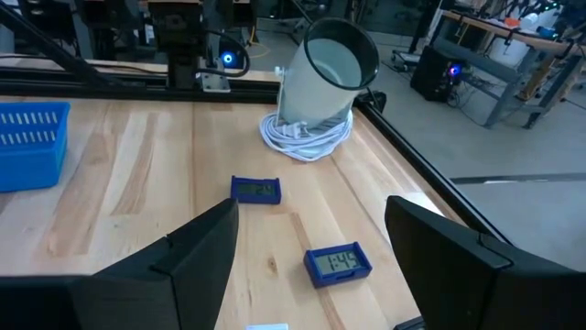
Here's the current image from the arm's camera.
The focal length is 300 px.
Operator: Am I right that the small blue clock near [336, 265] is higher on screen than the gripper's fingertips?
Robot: No.
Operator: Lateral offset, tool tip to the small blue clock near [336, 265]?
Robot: 0.03 meters to the right.
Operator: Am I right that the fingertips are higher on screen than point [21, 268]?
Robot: Yes.
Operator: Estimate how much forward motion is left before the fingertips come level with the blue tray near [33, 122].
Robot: About 0.27 meters.
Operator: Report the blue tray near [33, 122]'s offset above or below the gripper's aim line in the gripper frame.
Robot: 0.03 meters down.
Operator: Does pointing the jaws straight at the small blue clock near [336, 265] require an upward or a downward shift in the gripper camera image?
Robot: Down.
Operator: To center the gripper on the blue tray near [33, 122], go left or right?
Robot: Left.
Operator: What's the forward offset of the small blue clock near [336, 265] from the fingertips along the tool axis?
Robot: About 0.15 meters.
